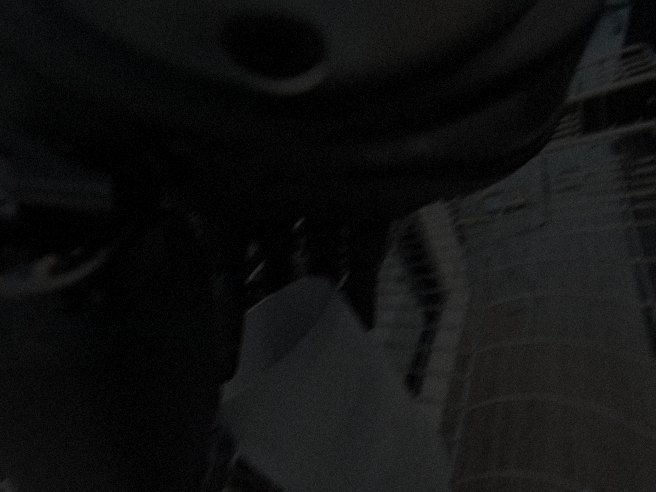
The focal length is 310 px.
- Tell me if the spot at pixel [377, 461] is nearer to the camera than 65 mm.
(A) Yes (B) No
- B
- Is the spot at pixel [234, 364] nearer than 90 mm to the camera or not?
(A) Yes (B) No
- B
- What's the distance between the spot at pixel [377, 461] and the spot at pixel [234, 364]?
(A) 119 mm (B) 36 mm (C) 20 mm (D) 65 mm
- D
